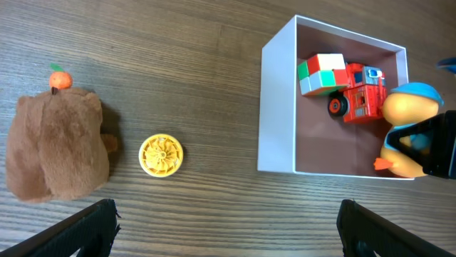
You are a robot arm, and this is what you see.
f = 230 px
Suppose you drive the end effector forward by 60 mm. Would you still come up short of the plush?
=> yes
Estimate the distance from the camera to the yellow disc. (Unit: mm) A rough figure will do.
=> approximately 271 mm
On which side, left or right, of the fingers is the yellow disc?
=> left
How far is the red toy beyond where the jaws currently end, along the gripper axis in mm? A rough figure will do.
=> approximately 255 mm
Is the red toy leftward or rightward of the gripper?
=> right
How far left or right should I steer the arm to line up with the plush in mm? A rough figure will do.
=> left 143 mm
